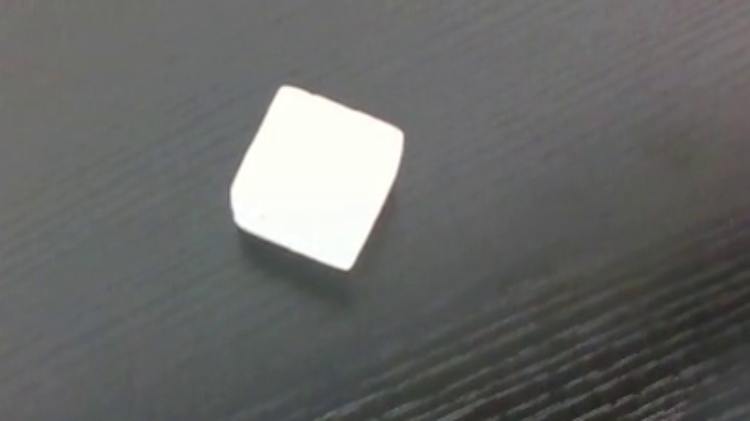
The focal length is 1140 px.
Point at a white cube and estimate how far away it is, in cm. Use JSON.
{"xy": [318, 177], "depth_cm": 31.0}
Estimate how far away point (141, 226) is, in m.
0.338
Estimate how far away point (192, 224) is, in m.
0.337
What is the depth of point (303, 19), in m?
0.358
